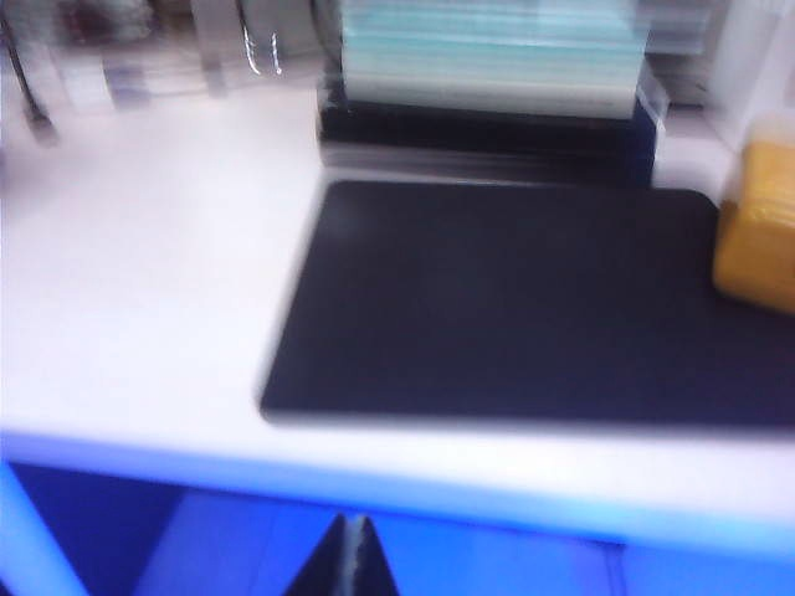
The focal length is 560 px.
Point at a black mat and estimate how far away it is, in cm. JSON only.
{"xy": [497, 303], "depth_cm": 34.6}
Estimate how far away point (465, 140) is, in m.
0.495
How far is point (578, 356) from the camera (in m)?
0.309
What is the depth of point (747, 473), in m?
0.254
